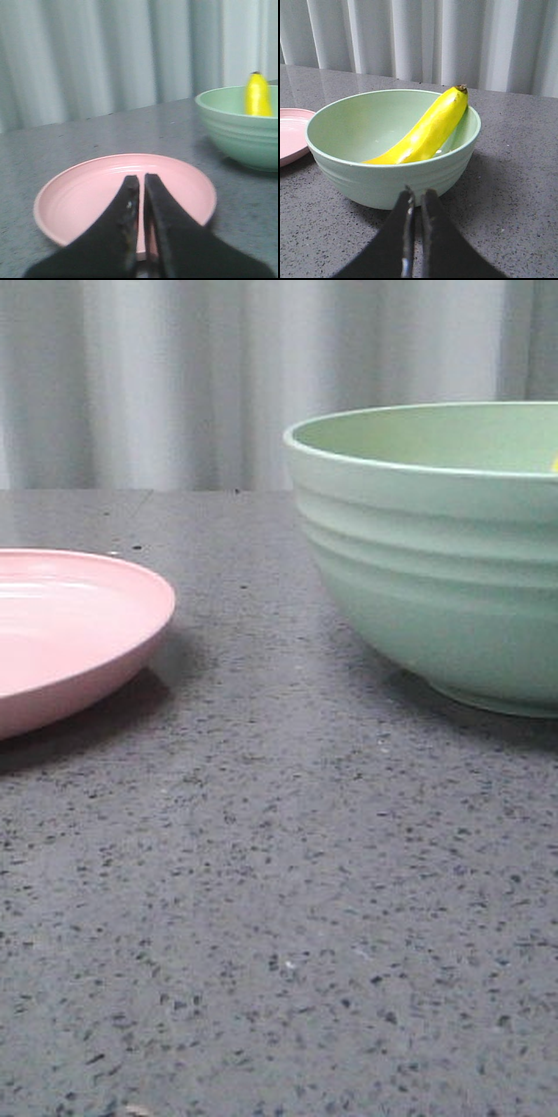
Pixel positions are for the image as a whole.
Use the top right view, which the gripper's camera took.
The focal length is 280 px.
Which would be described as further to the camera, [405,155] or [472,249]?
[405,155]

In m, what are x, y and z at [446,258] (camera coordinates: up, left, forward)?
(-0.029, -0.007, 0.069)

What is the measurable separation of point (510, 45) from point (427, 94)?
323 mm

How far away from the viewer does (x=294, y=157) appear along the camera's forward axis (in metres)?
0.398

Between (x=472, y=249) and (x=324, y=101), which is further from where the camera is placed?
(x=324, y=101)

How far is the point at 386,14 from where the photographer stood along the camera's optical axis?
73.0 cm

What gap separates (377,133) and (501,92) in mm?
378

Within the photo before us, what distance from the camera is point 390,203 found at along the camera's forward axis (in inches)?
11.10

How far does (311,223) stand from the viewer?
311 millimetres

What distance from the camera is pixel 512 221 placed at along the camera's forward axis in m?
0.313

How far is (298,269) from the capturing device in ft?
0.864

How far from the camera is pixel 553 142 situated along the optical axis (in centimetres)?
46.1

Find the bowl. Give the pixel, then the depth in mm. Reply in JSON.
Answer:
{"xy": [371, 180], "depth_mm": 256}

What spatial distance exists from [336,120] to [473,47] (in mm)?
431

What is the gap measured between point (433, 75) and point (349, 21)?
0.911 feet

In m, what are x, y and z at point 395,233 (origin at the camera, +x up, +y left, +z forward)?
(-0.027, 0.007, 0.081)

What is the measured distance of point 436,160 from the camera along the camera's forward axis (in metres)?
0.251

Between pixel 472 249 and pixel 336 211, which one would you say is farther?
pixel 336 211
